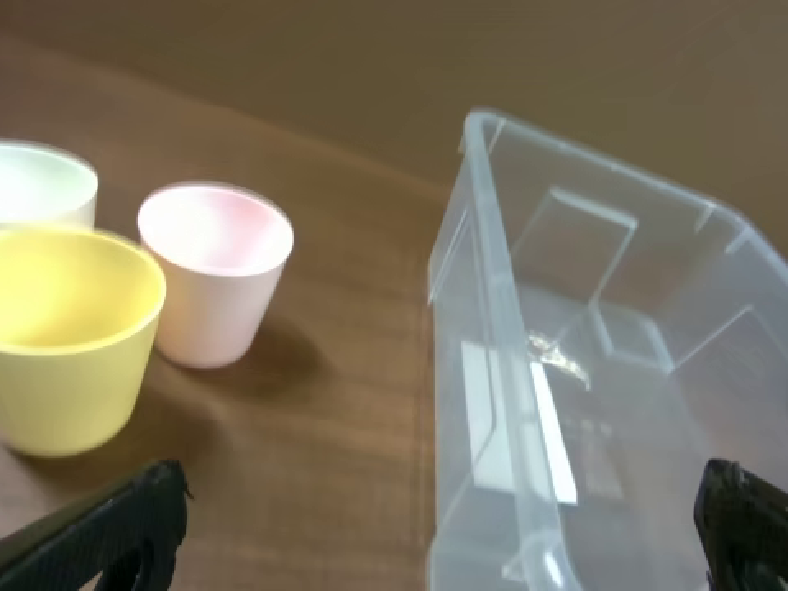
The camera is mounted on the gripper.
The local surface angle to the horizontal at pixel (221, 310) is 81°.
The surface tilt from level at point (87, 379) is 84°.
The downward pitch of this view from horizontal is 37°.
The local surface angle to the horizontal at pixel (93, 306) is 84°.
